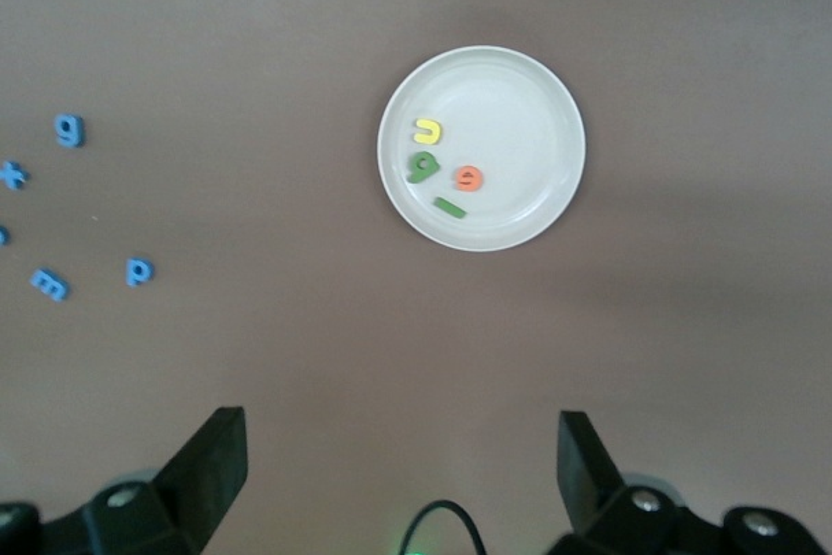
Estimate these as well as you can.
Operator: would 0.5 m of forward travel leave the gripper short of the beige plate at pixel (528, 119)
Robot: No
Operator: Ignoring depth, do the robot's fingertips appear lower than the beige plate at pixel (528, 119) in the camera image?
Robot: Yes
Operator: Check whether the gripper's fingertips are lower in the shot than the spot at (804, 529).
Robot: No
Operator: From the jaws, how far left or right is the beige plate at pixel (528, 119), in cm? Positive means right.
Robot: 9.8
